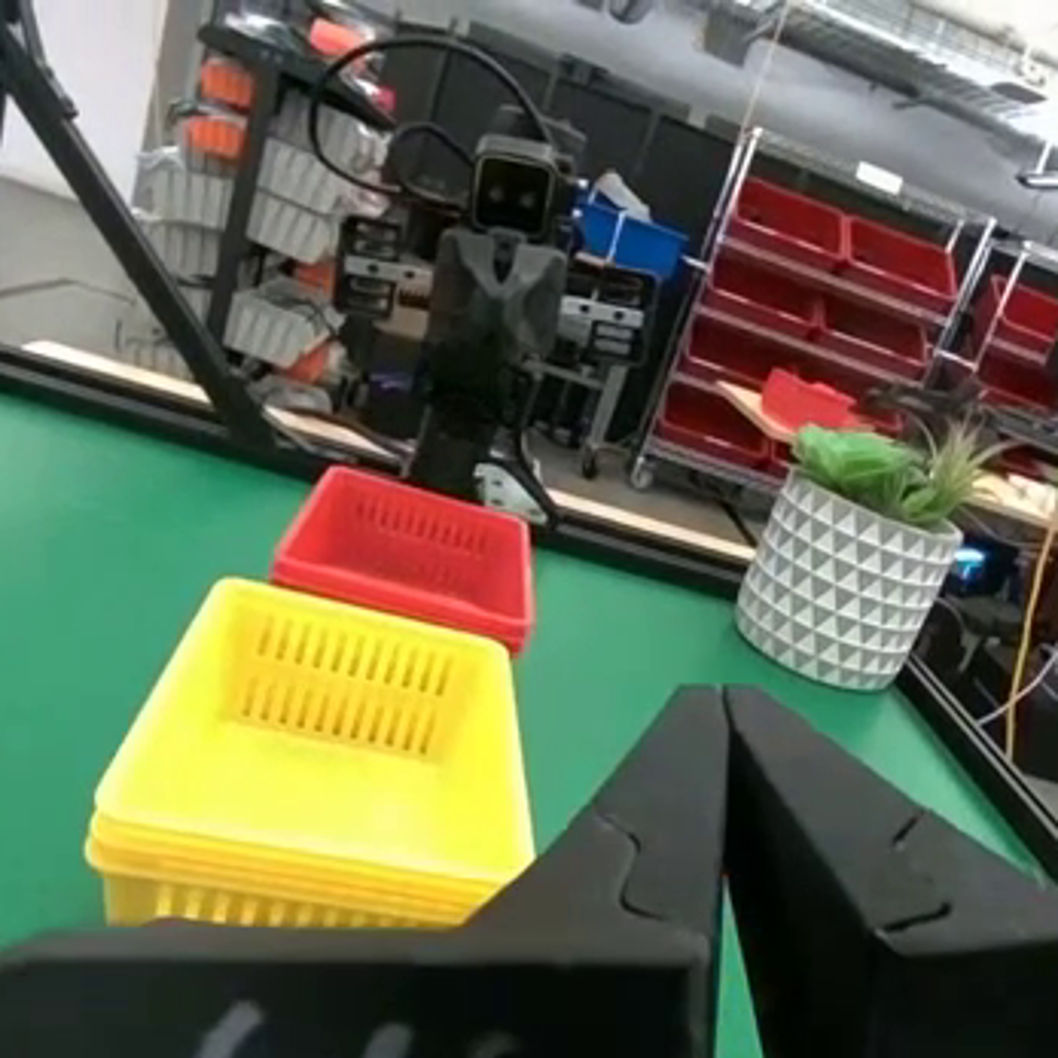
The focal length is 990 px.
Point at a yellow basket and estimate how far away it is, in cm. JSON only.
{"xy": [315, 788], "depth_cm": 35.3}
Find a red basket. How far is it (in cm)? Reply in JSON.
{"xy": [782, 224], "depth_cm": 382.3}
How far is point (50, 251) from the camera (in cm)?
352.1
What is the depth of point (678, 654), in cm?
62.6
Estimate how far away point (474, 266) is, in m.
0.519
